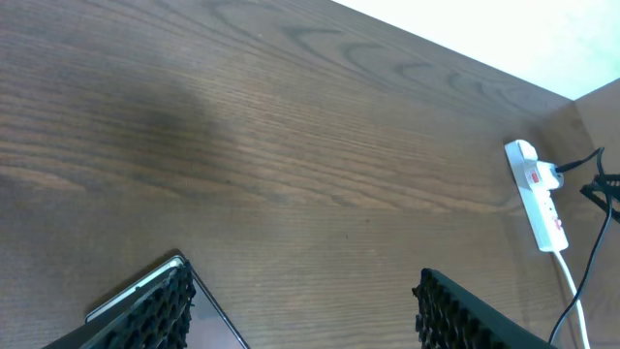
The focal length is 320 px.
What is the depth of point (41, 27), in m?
0.288
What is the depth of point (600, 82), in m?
0.830
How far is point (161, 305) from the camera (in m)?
0.076
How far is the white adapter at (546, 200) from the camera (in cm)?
56.6
